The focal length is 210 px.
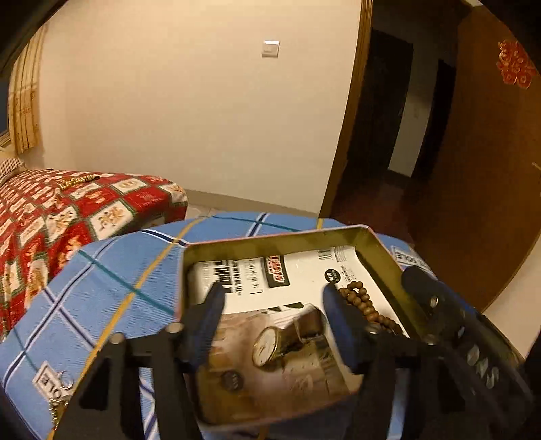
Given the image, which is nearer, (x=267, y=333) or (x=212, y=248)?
(x=267, y=333)

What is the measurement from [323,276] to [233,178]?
115.2 centimetres

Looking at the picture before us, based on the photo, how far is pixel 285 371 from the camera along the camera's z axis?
0.137 metres

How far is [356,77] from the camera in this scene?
2.575 feet

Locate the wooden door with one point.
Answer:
(480, 190)

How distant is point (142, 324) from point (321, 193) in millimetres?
1219

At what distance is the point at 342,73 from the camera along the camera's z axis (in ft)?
2.597

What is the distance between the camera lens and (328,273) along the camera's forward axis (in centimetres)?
21.8

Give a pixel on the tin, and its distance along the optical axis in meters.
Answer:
[271, 239], 0.200 meters

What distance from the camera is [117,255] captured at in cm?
19.2

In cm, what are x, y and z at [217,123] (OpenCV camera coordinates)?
(-31.4, -63.1, 104.5)

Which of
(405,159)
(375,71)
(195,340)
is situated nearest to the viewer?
(195,340)

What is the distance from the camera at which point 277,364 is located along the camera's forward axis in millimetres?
142

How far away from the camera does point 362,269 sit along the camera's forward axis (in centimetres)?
22.4

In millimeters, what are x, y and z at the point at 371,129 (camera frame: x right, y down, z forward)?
(1269, -1333, 2222)

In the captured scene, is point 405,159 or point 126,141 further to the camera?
point 405,159

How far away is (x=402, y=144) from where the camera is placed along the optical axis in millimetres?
2250

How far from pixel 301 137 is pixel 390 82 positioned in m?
2.026

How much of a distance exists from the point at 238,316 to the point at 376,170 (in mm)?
2961

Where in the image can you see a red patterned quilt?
[51, 217]
